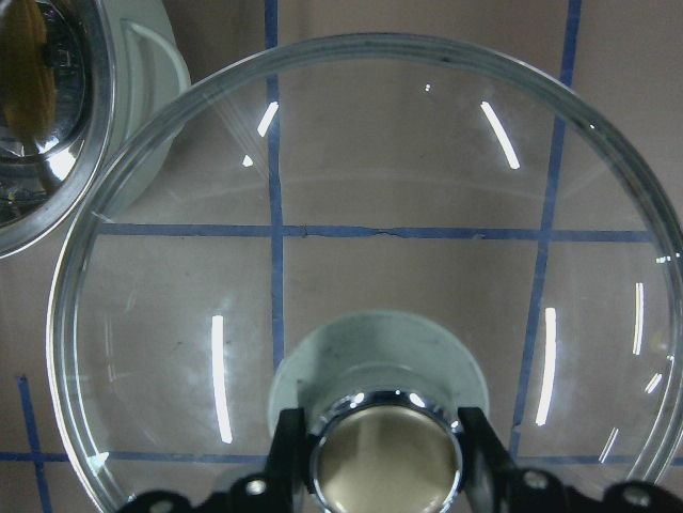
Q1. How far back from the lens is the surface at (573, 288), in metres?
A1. 0.452 metres

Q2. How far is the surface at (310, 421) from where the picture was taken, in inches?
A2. 5.6 inches

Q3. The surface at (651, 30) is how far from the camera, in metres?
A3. 0.393 metres

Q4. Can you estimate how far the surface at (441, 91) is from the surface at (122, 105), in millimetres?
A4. 224 millimetres

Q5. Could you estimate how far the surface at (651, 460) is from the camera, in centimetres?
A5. 20.2 centimetres

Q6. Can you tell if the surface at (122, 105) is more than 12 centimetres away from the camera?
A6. yes

